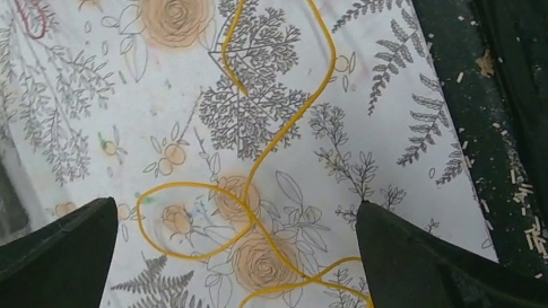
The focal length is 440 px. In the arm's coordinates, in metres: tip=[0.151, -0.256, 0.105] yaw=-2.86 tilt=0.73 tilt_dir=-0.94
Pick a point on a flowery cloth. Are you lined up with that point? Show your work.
Flowery cloth: at (118, 104)
Where the gripper would land, going straight down: (288, 161)
Gap right in the picture ≈ -0.099 m
Gap up in the picture ≈ 0.028 m
Picture right, in the arm's axes = (cos(yaw), sin(yaw)) = (cos(-2.86), sin(-2.86)) = (-0.961, -0.278)
Picture up, in the arm's axes = (-sin(yaw), cos(yaw)) = (0.278, -0.961)
Move = gap right × picture right + gap up × picture up = -0.099 × (-0.961, -0.278) + 0.028 × (0.278, -0.961) = (0.103, 0.001) m
Goal = tip + move = (0.151, -0.256) + (0.103, 0.001) = (0.254, -0.255) m
Distance to move = √(0.103² + 0.001²) = 0.103 m
Lined up (within 0.02 m)? 0.103 ≥ 0.02, so no
